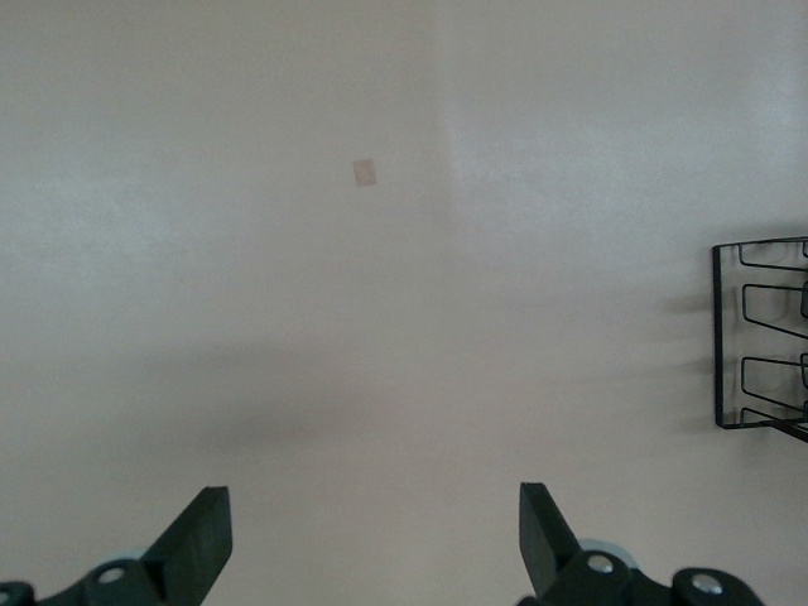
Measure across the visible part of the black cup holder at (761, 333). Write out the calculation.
Real size ≈ 22.7 cm
Opposite edges: (760, 240), (760, 427)
Size in the image = 427 − 240 = 187 px
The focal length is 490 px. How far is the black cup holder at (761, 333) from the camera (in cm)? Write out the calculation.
Depth = focal length × real size / size in the image = 490 × 22.7 / 187 = 59.5 cm
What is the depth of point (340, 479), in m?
0.607
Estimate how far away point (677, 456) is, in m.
0.605
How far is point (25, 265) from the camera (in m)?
0.578
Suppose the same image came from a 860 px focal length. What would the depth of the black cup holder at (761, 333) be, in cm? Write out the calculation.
Depth = focal length × real size / size in the image = 860 × 22.7 / 187 = 104.4 cm
